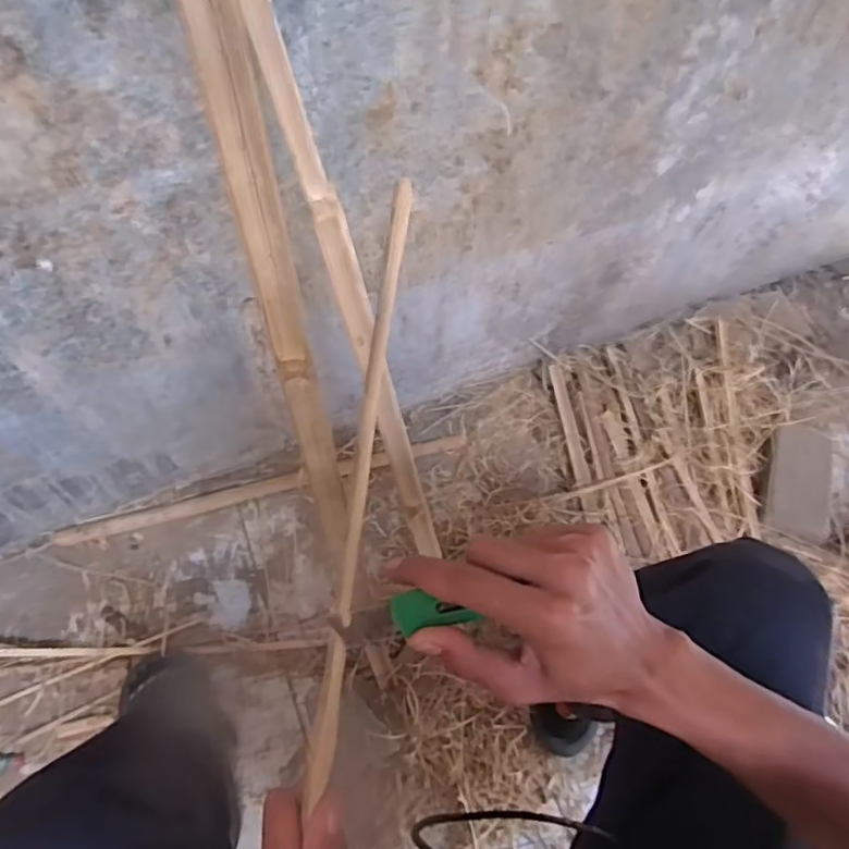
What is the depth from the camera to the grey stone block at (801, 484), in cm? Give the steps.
Edge pixels: (800, 424), (796, 538)
Physical size across the view: about 18.7 cm
Apparent size = sqrt((800 - 796)^2 + (538 - 424)^2) = 114 px
Focal length: about 630 px
Depth = focal length * physical size / apparent size = 630 * 18.7 / 114 = 103.3 cm
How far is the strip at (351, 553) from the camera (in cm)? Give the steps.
Edge pixels: (409, 180), (312, 811)
Physical size across the view: about 31.6 cm
Apparent size = sqrt((409 - 312)^2 + (811 - 180)^2) = 638 px
Depth = focal length * physical size / apparent size = 630 * 31.6 / 638 = 31.2 cm
